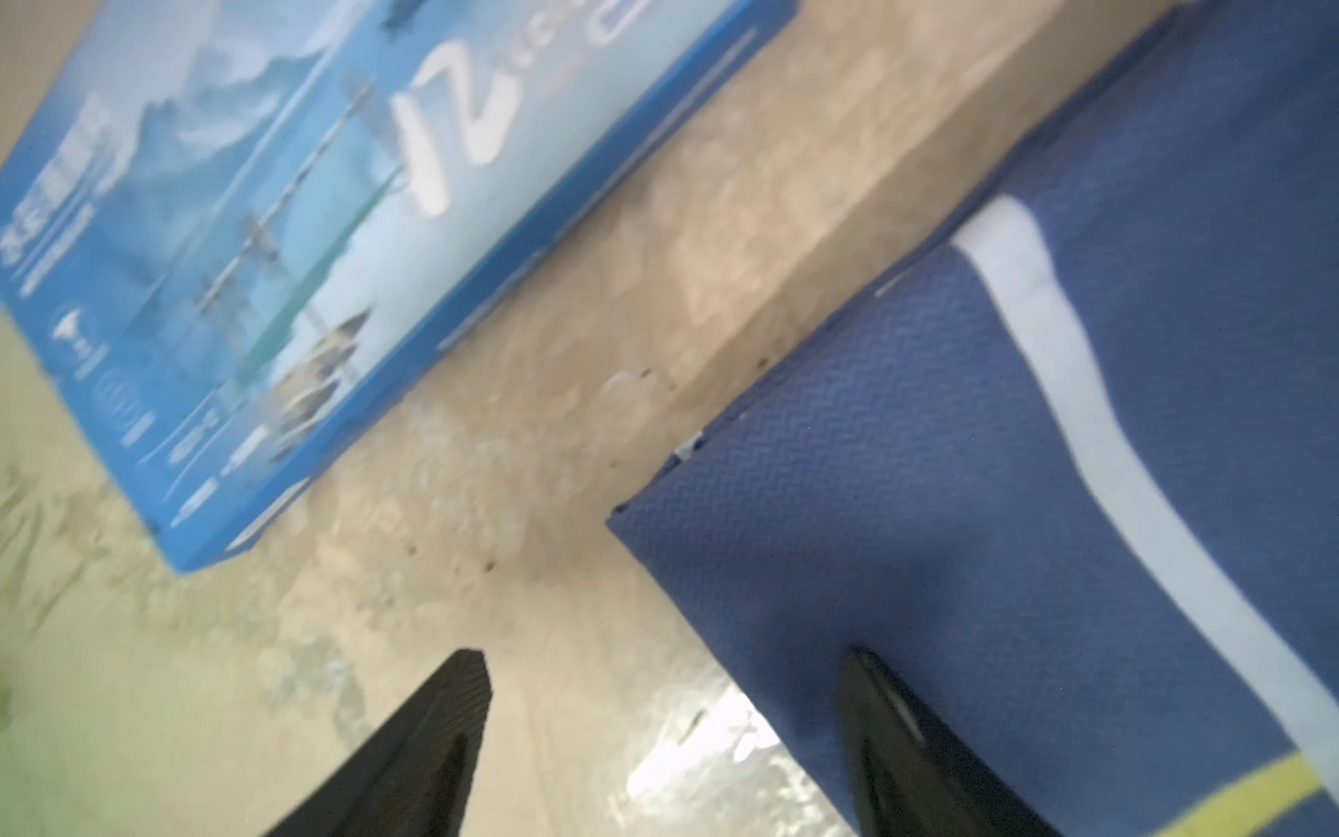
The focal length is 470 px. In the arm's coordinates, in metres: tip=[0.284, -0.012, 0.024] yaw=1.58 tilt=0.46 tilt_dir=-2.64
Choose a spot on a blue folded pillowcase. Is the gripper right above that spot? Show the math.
Blue folded pillowcase: pixel (1013, 471)
Where the gripper would land: (678, 646)
Offset right in the picture ≈ 0.062 m
Offset up in the picture ≈ 0.042 m
Picture right, in the arm's axes = (cos(yaw), sin(yaw)) = (cos(1.58), sin(1.58)) = (-0.009, 1.000)
Picture up, in the arm's axes = (-sin(yaw), cos(yaw)) = (-1.000, -0.009)
Move = offset right × picture right + offset up × picture up = 0.062 × (-0.009, 1.000) + 0.042 × (-1.000, -0.009) = (-0.043, 0.062) m
Target = tip + move = (0.284, -0.012) + (-0.043, 0.062) = (0.241, 0.050) m
Length of the move = √((-0.043)² + 0.062²) = 0.075 m
Lined up (within 0.02 m)? 0.075 ≥ 0.02, so no
